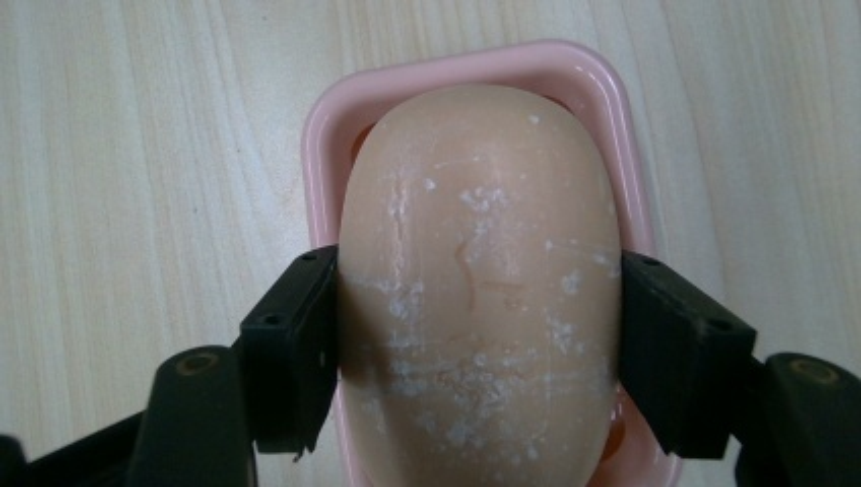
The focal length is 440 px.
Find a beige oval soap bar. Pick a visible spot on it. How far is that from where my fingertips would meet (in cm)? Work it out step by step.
Where the fingertips would meet: at (464, 268), depth ≈ 11.2 cm
Beige oval soap bar: at (480, 287), depth ≈ 7.4 cm
Ahead = object depth − fingertip depth = 7.4 − 11.2 = -3.8 cm
Right of the fingertips ≈ 0.0 cm
Down from the fingertips ≈ 0.1 cm
Straight-line distance = √(ahead² + right² + down²) = √((-3.8)² + 0.0² + 0.1²) = 3.8 cm
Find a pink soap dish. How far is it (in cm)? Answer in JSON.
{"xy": [551, 67], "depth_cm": 11.0}
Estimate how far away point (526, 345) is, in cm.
7.3
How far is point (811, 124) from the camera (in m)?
0.135
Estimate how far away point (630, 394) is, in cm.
8.2
